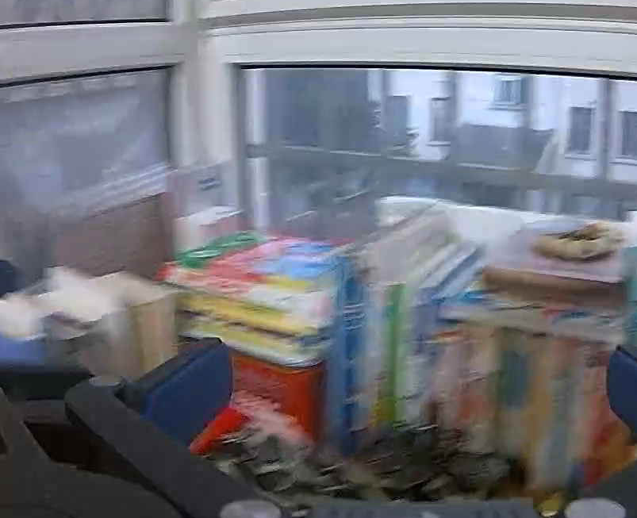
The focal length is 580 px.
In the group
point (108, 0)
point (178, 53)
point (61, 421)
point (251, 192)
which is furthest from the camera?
point (251, 192)

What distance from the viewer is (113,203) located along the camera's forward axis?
0.94m

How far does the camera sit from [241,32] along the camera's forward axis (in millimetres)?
946

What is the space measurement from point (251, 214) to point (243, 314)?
1.182 ft

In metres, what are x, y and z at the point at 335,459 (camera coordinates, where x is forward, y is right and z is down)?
(0.725, 0.015, 0.255)

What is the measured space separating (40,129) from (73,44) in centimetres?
13.4

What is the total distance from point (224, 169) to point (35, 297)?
1.400 ft

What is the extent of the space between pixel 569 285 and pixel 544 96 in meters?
0.33

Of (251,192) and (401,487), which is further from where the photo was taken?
(251,192)

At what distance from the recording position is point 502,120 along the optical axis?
83.4cm

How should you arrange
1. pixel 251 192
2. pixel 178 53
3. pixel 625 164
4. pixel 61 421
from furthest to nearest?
1. pixel 251 192
2. pixel 178 53
3. pixel 625 164
4. pixel 61 421

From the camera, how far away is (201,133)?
1.04 metres

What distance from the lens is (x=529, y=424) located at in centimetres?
65.9

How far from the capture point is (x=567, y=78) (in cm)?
75.7

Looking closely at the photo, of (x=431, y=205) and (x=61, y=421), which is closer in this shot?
(x=61, y=421)

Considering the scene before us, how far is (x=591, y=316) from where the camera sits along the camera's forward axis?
576mm

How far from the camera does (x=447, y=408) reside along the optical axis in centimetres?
69.7

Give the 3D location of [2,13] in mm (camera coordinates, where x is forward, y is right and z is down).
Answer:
(693, -458, -320)

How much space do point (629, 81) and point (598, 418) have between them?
458mm

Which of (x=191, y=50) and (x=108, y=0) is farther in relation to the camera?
(x=191, y=50)

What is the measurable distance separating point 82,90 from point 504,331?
2.309ft

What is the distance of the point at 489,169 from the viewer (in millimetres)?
871

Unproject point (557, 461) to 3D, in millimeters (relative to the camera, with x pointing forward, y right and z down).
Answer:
(643, 277, 251)
